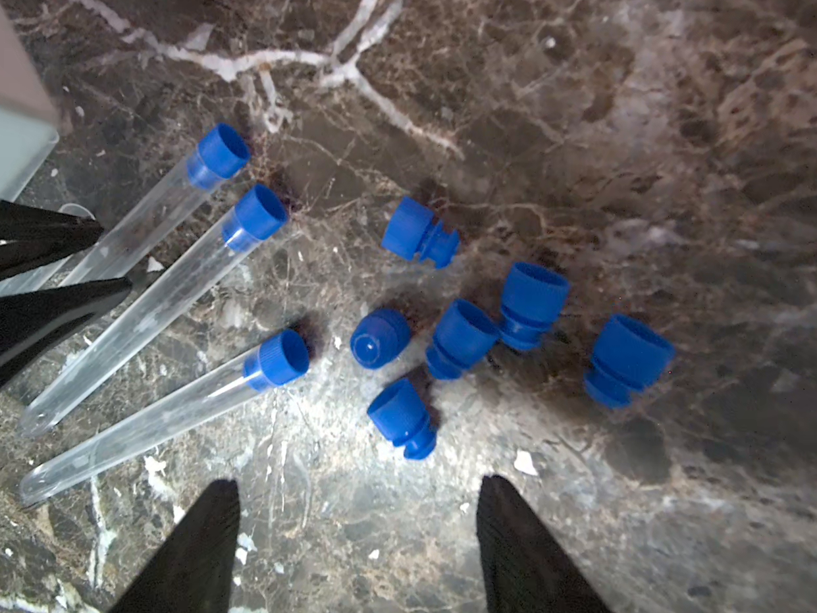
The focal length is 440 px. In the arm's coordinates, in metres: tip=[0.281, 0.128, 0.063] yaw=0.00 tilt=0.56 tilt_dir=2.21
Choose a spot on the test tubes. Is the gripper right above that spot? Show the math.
Test tubes: pixel (162, 298)
Going straight down, the gripper lands at: (399, 428)
Error right in the image ≈ -0.094 m
Error up in the image ≈ 0.031 m
Image right, in the arm's axes = (cos(yaw), sin(yaw)) = (cos(0.00), sin(0.00)) = (1.000, 0.000)
Image up, in the arm's axes = (-sin(yaw), cos(yaw)) = (0.000, 1.000)
Move = error right × image right + error up × image up = -0.094 × (1.000, 0.000) + 0.031 × (0.000, 1.000) = (-0.094, 0.031) m
Goal = tip + move = (0.281, 0.128) + (-0.094, 0.031) = (0.187, 0.159) m
Length of the move = √((-0.094)² + 0.031²) = 0.099 m
Lined up (within 0.02 m)? 0.099 ≥ 0.02, so no
